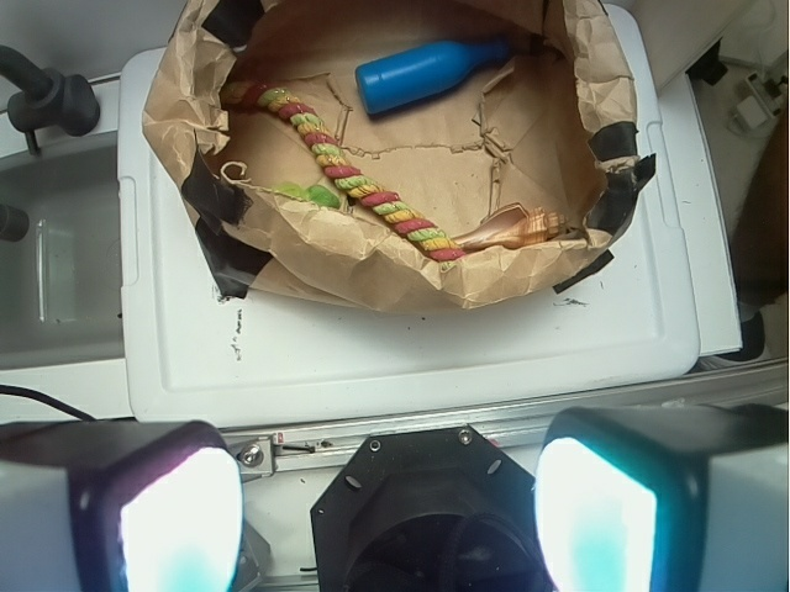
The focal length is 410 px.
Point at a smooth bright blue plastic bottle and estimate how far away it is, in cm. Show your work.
Position in the image: (412, 74)
Edges: (426, 44), (441, 91)
Apparent size = sqrt((441 - 426)^2 + (91 - 44)^2) = 49 px
Real size: about 3.4 cm
Distance from the camera = focal length * real size / apparent size = 410 * 3.4 / 49 = 28.4 cm
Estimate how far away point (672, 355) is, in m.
0.282
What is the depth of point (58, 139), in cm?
32.5
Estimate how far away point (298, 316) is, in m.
0.292
